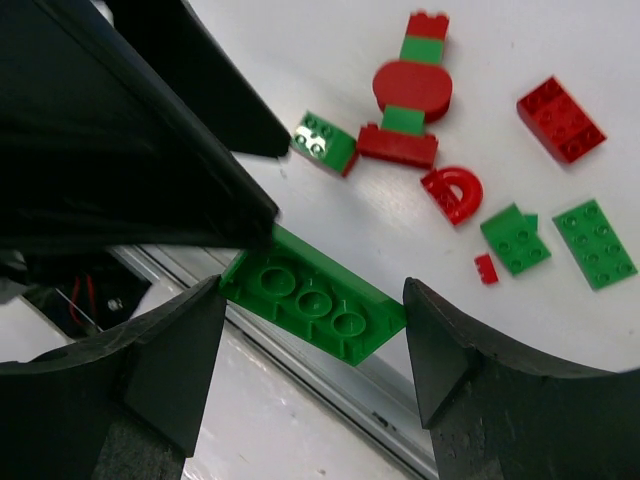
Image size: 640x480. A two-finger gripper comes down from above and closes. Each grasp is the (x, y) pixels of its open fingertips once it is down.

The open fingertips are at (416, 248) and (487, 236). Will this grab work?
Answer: No

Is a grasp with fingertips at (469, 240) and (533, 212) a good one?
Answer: Yes

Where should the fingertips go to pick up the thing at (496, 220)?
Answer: [[473, 243], [548, 235]]

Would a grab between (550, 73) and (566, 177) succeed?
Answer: Yes

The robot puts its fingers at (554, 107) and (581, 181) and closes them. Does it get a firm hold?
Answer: No

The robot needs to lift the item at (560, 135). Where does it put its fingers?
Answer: [[525, 146], [585, 104]]

